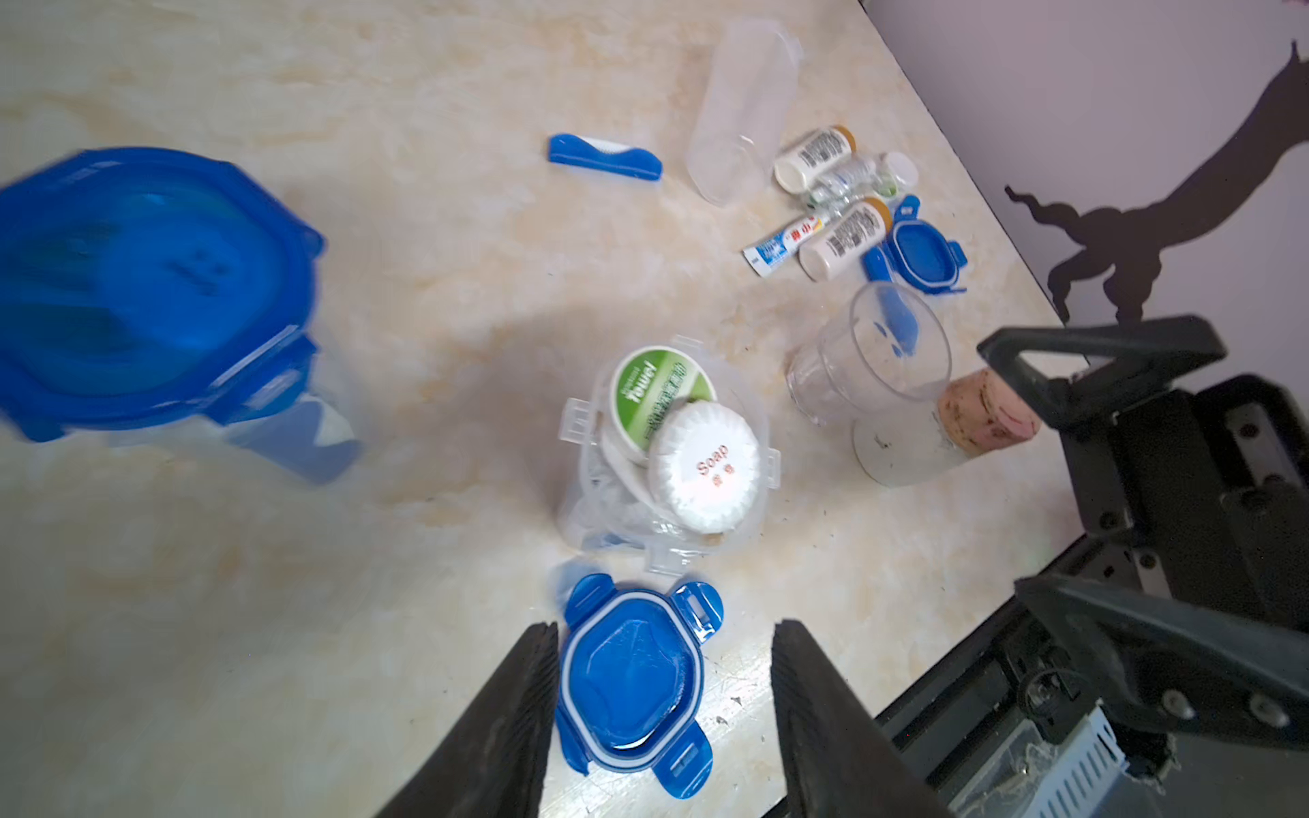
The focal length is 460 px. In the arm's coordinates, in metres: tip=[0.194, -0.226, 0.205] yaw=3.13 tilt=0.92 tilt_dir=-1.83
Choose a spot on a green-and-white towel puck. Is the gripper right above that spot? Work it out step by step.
Green-and-white towel puck: pixel (658, 386)
Spot straight below the gripper: (557, 622)
Gap right in the image ~ 0.016 m
Gap up in the image ~ 0.082 m
Image right, in the arm's axes = (cos(yaw), sin(yaw)) = (cos(3.13), sin(3.13)) = (-1.000, 0.012)
Image up, in the arm's axes = (-sin(yaw), cos(yaw)) = (-0.012, -1.000)
Move = gap right * image right + gap up * image up = 0.016 * (-1.000, 0.012) + 0.082 * (-0.012, -1.000) = (-0.017, -0.082) m
Target = tip + move = (0.194, -0.226) + (-0.017, -0.082) = (0.177, -0.308) m
Distance to move = sqrt((-0.017)**2 + (-0.082)**2) = 0.084 m
Lined up (within 0.02 m)? 0.084 >= 0.02, so no
